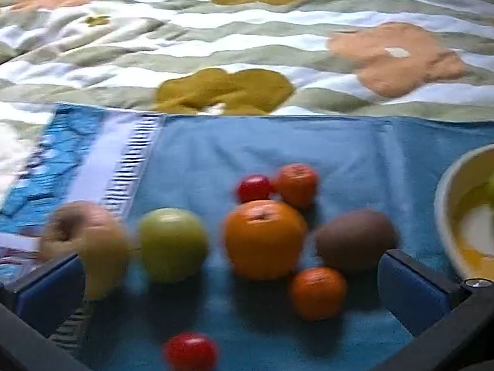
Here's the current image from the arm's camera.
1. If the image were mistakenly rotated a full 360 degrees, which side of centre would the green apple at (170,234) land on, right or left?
Left.
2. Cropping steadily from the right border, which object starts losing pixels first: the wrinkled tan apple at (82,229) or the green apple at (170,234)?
The green apple.
